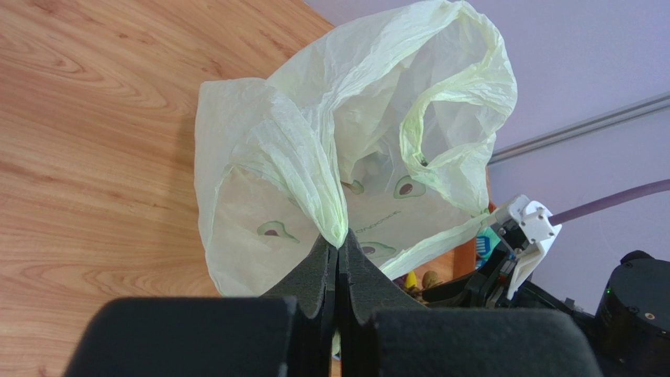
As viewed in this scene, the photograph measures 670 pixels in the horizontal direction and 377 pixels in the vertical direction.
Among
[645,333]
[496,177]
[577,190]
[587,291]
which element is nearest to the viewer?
[645,333]

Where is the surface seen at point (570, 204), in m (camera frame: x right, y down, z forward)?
(0.604, 0.033, 0.880)

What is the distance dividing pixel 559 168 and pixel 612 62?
0.300 m

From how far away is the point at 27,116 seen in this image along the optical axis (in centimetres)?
31.5

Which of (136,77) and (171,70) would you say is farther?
(171,70)

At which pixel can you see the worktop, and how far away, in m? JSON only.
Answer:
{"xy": [95, 118], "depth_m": 0.353}

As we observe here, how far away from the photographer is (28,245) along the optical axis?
29.4 centimetres

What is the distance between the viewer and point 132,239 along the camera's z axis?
349 mm

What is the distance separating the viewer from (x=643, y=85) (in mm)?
771

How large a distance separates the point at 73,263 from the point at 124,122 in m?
0.155

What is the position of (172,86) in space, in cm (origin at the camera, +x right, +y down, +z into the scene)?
(-20.8, -13.2, 42.0)

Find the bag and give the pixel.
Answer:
(377, 118)

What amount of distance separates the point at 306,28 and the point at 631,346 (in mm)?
617

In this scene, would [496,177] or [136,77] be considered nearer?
[136,77]

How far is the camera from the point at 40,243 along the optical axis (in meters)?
0.300

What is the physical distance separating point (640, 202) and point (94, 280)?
1033 mm

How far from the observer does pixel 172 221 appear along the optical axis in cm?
38.0

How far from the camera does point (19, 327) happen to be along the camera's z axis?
0.914 ft

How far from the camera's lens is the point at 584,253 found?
82.3cm
